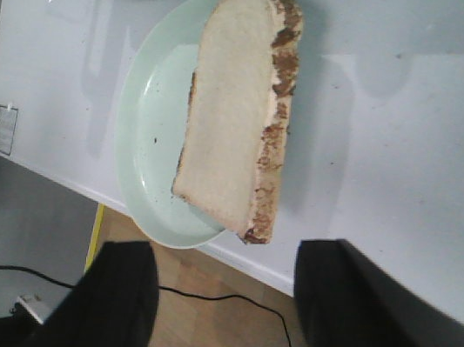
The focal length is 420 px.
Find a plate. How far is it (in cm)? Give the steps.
Pixel: (151, 119)
Opposite edges: (167, 14), (170, 246)
Size in pixels = sqrt((170 - 167)^2 + (246 - 14)^2) = 232 px
True size ≈ 17.6 cm
Distance = focal length * true size / size in pixels = 420 * 17.6 / 232 = 31.9 cm
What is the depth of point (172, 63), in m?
0.325
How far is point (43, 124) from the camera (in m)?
0.517
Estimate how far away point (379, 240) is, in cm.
20.3
